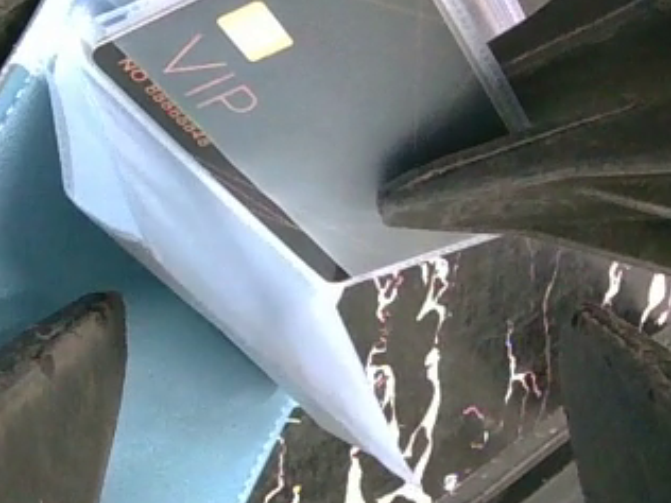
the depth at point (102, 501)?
0.180 m
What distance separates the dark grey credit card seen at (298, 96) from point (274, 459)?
0.112 m
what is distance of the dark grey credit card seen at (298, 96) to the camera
0.151 m
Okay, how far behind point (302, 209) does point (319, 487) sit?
0.075 m
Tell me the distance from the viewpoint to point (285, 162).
0.163 m
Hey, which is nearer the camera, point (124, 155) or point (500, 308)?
point (124, 155)
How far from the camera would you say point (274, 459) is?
0.231 m
